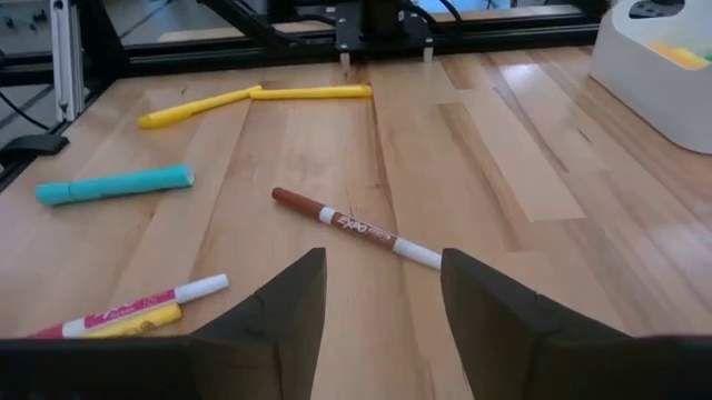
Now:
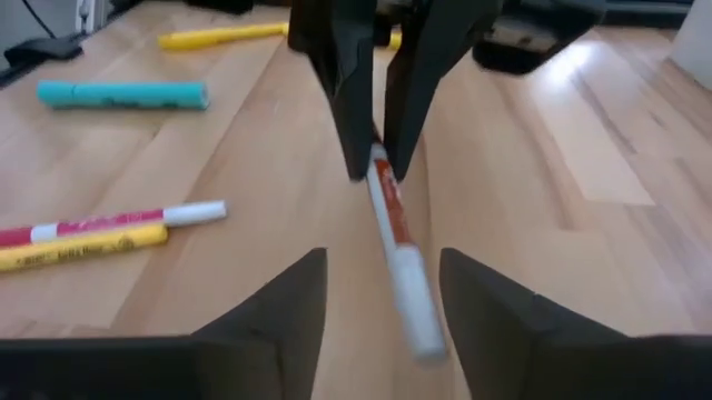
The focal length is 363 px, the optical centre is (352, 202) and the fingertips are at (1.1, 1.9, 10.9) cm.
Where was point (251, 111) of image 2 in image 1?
[234, 180]
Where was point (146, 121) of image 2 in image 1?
[141, 203]
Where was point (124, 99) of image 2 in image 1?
[119, 191]
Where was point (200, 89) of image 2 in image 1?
[185, 171]
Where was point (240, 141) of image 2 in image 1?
[229, 212]
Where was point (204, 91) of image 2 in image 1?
[188, 172]
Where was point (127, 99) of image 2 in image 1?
[122, 191]
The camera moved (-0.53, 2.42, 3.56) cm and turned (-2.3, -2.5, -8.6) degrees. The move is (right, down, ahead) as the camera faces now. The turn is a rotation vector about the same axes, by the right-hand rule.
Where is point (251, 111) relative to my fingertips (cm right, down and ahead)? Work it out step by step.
In image 1: (234, 180)
Lens distortion: small
With the camera's turn undone = (234, 180) rotated by (2.3, 2.5, 8.6) degrees = (256, 150)
Shift in y = 150 - 111 = 39 px
Pixels from centre = 150 - 202 = -52 px
Depth = (focal length * move down - pixels from centre * move ahead) / shift = (363 * 2.42 - (-52) * 3.56) / 39 = (878.46 - (-185.12)) / 39 = 1063.58 / 39 = 27.3 cm
Right of the camera = (x - centre x) * depth / focal length = (251 - 352) * 27.3 / 363 = -7.6 cm
Down from the camera = (y - centre y) * depth / focal length = (111 - 202) * 27.3 / 363 = -6.8 cm
Offset = (right, down, depth) - fingertips = (-7.6, -6.8, 27.3) - (1.1, 1.9, 10.9) = (-8.7, -8.7, 16.4) cm
Between the fingers? no
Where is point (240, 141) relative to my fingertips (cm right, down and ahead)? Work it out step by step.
In image 1: (229, 212)
Lens distortion: small
With the camera's turn undone = (229, 212) rotated by (2.3, 2.5, 8.6) degrees = (247, 180)
Shift in y = 180 - 141 = 39 px
Pixels from centre = 180 - 202 = -22 px
Depth = (focal length * move down - pixels from centre * move ahead) / shift = (363 * 2.42 - (-22) * 3.56) / 39 = (878.46 - (-78.32)) / 39 = 956.78 / 39 = 24.5 cm
Right of the camera = (x - centre x) * depth / focal length = (240 - 352) * 24.5 / 363 = -7.6 cm
Down from the camera = (y - centre y) * depth / focal length = (141 - 202) * 24.5 / 363 = -4.1 cm
Offset = (right, down, depth) - fingertips = (-7.6, -4.1, 24.5) - (1.1, 1.9, 10.9) = (-8.7, -6.0, 13.6) cm
Between the fingers? no
